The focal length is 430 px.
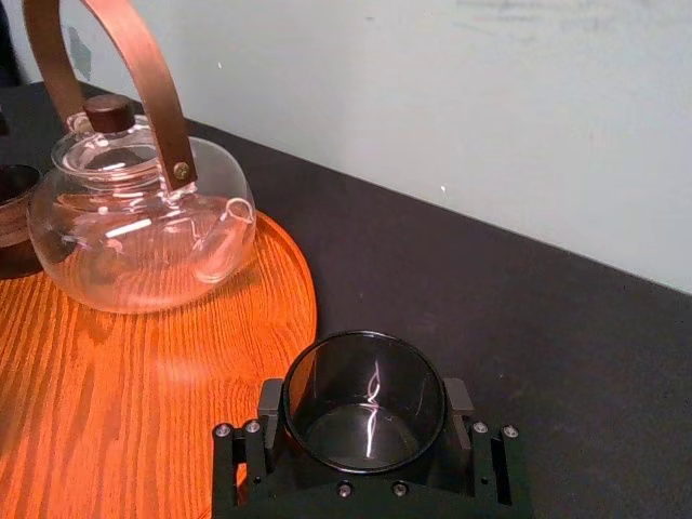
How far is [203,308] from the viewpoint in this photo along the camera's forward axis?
0.288 meters

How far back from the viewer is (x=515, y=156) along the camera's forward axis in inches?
13.12

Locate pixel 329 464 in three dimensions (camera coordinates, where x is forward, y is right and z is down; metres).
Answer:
(0.155, -0.007, 0.072)

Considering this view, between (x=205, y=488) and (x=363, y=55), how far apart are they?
34.1cm

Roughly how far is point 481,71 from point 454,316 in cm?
18.3

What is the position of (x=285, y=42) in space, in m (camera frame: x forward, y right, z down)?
(0.408, -0.060, -0.215)

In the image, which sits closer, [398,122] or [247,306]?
[247,306]

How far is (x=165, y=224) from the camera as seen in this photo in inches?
9.83

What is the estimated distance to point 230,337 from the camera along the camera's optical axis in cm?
26.8

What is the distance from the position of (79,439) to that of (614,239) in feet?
1.219

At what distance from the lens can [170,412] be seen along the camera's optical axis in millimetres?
227

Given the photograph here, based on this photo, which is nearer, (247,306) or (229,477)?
(229,477)

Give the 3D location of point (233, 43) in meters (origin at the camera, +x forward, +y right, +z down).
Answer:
(0.452, -0.123, -0.238)

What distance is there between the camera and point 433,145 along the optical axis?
37.1 centimetres

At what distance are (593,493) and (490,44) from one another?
28.5 centimetres

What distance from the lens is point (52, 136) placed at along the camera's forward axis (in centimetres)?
52.9

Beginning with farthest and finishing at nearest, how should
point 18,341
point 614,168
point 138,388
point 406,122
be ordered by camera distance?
1. point 406,122
2. point 614,168
3. point 18,341
4. point 138,388

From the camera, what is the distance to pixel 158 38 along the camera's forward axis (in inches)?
20.56

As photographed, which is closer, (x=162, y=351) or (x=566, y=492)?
(x=566, y=492)

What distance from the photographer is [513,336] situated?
27.1 centimetres

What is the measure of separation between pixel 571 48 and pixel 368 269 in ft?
0.659

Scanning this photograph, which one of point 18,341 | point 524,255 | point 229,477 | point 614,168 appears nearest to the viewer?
point 229,477

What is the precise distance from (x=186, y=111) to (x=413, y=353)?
513 mm
